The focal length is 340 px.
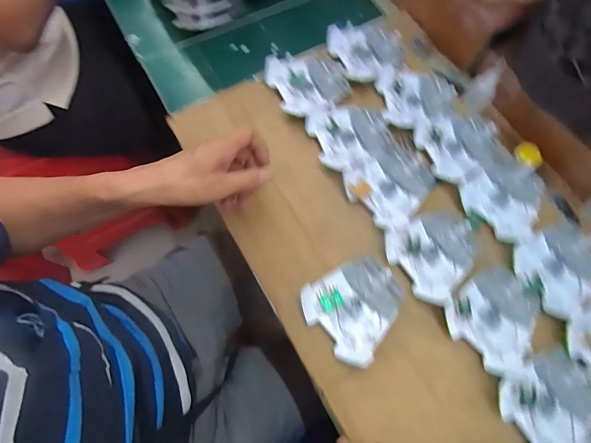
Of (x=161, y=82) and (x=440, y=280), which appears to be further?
(x=161, y=82)

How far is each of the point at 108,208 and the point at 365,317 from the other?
30.5 centimetres

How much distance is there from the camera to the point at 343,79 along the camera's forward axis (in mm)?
508

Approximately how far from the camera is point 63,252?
3.265ft

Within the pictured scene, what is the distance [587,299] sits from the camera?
398 millimetres

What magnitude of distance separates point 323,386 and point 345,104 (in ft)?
1.225

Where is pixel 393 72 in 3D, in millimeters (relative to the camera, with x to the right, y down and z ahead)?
(146, -221, 502)

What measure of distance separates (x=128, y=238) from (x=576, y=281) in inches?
41.52

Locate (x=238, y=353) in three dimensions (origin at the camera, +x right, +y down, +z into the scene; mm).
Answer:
(-92, 215, 558)

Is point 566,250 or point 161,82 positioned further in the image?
point 161,82

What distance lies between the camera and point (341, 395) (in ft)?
1.236

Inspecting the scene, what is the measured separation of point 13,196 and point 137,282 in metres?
0.222

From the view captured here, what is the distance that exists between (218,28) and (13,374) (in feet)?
1.714

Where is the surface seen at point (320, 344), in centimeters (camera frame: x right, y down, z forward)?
(2.9, 13.9, 38.5)

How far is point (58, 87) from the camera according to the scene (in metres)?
0.622

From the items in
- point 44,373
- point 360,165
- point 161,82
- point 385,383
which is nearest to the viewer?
point 44,373

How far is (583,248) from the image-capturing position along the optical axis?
1.391 ft

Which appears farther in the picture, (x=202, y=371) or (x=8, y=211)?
(x=202, y=371)

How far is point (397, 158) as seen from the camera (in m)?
0.464

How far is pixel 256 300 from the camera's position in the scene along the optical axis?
0.691 metres

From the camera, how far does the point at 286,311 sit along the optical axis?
0.400m

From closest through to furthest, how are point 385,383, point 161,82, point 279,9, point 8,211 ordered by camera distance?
point 8,211 → point 385,383 → point 161,82 → point 279,9

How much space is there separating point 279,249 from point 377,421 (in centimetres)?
22.5
